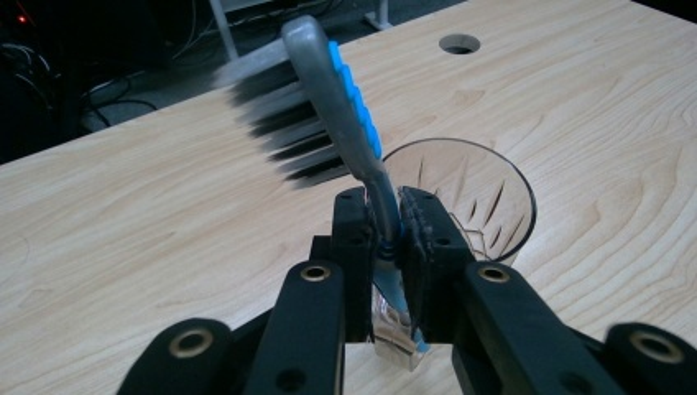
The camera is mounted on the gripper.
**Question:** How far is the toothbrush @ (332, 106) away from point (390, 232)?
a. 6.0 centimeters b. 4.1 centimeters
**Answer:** b

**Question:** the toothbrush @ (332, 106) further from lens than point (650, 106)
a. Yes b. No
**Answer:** b

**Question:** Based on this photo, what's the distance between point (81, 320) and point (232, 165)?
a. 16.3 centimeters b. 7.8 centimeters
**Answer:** a

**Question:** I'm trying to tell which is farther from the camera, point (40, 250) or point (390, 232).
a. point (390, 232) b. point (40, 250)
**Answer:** b

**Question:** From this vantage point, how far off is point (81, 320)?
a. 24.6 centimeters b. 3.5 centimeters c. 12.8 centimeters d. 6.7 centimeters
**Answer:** a

